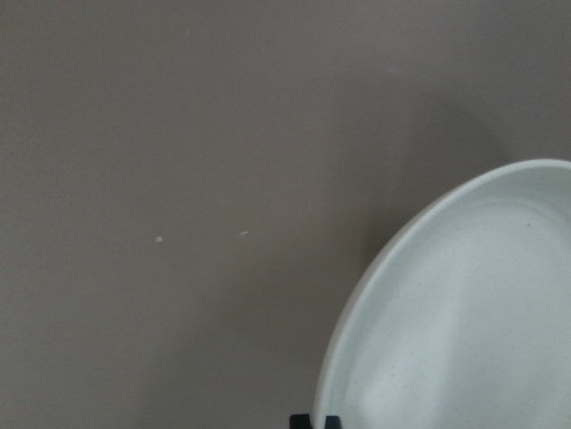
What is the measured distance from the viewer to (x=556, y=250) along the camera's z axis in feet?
0.630

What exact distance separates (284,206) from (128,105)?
0.079 m

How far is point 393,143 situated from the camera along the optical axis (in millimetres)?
200

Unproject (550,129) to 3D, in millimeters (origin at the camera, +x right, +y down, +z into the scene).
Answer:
(141, -47, 221)

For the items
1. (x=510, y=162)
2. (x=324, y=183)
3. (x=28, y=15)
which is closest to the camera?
(x=28, y=15)

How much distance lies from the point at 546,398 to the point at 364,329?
108mm

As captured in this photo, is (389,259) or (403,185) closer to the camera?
(389,259)

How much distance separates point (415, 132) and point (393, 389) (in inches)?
4.65

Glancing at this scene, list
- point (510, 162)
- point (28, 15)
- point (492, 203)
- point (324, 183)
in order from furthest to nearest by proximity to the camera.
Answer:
point (510, 162) → point (324, 183) → point (492, 203) → point (28, 15)

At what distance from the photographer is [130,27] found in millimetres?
161

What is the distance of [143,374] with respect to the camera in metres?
0.196

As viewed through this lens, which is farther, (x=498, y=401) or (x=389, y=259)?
(x=498, y=401)

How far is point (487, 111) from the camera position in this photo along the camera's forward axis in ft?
0.687

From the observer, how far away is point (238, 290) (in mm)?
198

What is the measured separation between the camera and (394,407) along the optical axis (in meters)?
0.176

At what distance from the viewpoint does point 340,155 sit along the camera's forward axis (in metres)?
0.195

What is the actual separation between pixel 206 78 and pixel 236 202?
0.054m

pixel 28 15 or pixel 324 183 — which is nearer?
pixel 28 15

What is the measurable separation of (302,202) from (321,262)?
0.032 m

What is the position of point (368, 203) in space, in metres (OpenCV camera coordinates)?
(0.041, -0.007, 0.205)

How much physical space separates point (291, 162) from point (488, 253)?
3.79 inches

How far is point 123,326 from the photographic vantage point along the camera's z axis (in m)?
0.189

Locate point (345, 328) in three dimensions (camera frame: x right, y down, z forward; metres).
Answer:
(0.024, 0.044, 0.164)
